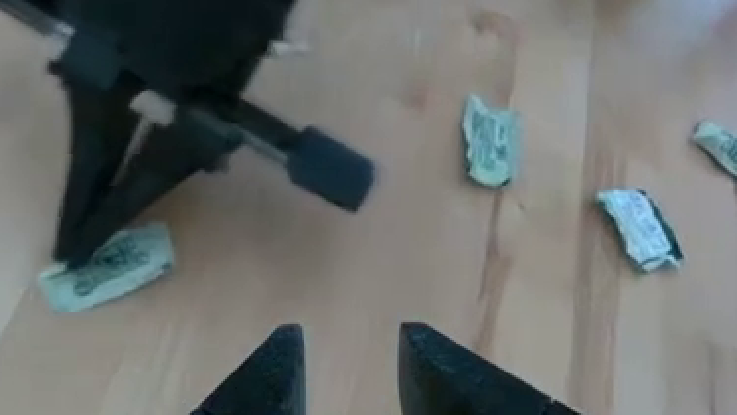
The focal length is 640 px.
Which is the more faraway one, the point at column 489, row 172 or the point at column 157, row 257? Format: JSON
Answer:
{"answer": "point at column 489, row 172"}
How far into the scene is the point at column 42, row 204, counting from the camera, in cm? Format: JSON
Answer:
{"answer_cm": 26.1}
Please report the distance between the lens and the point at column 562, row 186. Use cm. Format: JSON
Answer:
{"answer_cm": 35.7}
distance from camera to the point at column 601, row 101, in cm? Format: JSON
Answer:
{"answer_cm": 40.3}
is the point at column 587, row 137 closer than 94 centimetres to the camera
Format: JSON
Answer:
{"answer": true}
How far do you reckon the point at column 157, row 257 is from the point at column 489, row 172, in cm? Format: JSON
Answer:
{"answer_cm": 17.4}
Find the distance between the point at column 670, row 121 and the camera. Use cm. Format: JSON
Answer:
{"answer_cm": 41.1}
